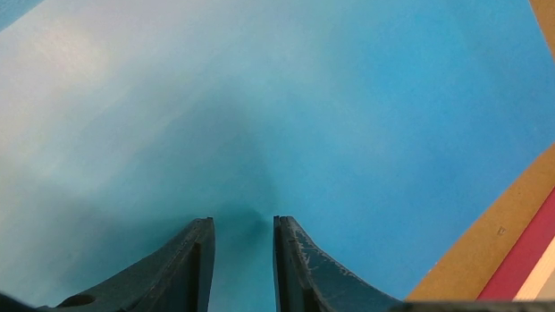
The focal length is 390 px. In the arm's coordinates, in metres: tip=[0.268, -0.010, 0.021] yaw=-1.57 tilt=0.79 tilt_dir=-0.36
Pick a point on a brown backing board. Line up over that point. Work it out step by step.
Brown backing board: pixel (457, 279)
Where the gripper would land: (238, 220)
Gap right in the image ≈ 0.120 m
Gap up in the image ≈ -0.043 m
Image right, in the arm's axes = (cos(yaw), sin(yaw)) = (cos(-1.57), sin(-1.57)) = (0.001, -1.000)
Image up, in the arm's axes = (-sin(yaw), cos(yaw)) = (1.000, 0.001)
Move = gap right * image right + gap up * image up = 0.120 * (0.001, -1.000) + (-0.043) * (1.000, 0.001) = (-0.043, -0.120) m
Target = tip + move = (0.268, -0.010) + (-0.043, -0.120) = (0.225, -0.130) m
Length of the move = sqrt((-0.043)^2 + (-0.120)^2) = 0.127 m
Already lined up (within 0.02 m)? 0.127 >= 0.02, so no
